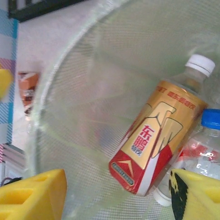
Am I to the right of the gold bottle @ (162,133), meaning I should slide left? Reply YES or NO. NO
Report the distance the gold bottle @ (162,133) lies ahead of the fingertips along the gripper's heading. About 104 millimetres, forward only.
